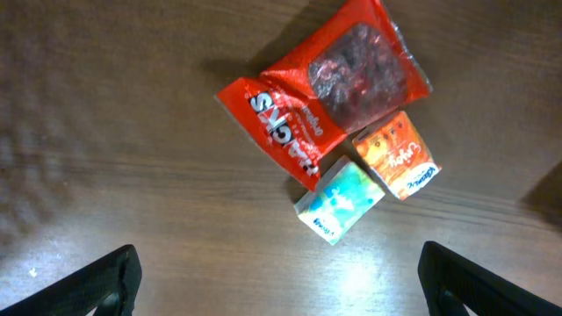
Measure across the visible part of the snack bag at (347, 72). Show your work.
Real size: about 15.1 cm
Opposite edges: (260, 146), (397, 31)
Size in pixels = sqrt((397 - 260)^2 + (146 - 31)^2) = 179 px
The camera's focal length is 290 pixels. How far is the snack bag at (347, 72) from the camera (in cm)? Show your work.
Distance = focal length * real size / size in pixels = 290 * 15.1 / 179 = 24.5 cm
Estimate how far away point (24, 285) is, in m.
0.291
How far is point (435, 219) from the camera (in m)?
0.321
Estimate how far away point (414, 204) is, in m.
0.313
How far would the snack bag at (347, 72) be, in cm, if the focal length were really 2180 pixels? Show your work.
Distance = focal length * real size / size in pixels = 2180 * 15.1 / 179 = 183.9 cm
